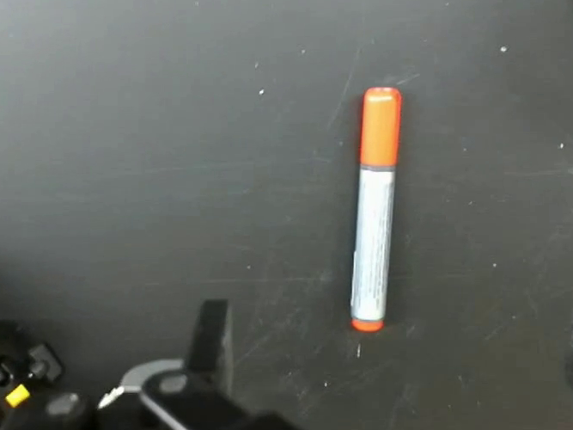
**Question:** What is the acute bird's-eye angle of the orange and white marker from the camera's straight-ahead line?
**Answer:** 1°.

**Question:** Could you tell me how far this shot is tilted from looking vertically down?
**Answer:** 17°.

